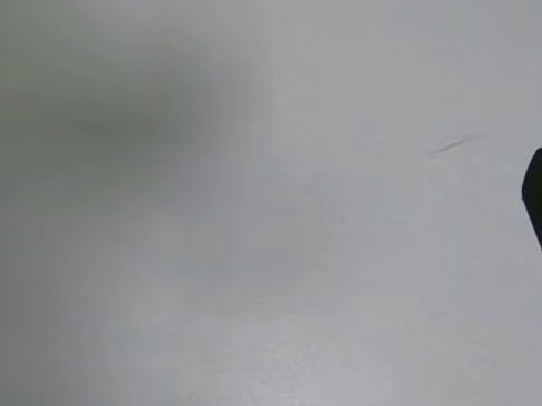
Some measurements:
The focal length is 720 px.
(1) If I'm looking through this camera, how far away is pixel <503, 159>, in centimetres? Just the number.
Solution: 30.3
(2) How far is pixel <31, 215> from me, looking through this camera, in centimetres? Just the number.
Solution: 26.6
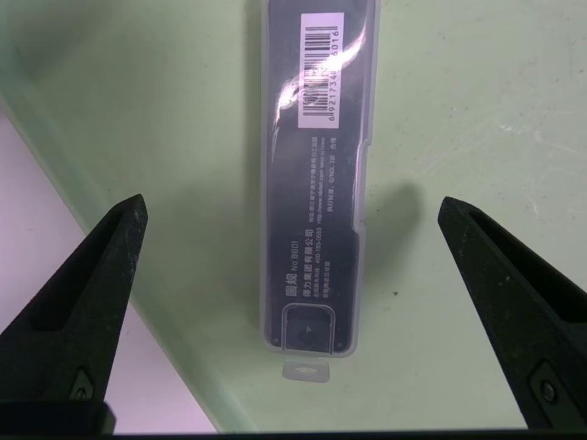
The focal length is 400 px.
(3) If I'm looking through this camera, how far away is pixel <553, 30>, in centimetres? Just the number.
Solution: 13.1
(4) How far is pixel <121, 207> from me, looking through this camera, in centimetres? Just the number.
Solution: 11.0
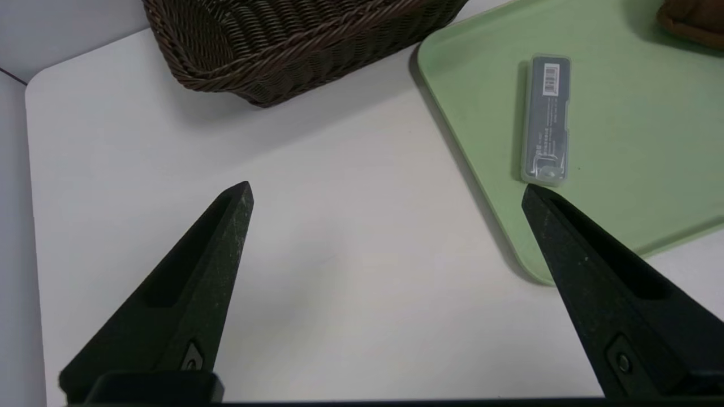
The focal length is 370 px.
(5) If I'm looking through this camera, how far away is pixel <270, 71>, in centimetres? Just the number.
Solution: 28.1
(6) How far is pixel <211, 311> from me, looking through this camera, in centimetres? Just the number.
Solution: 8.6
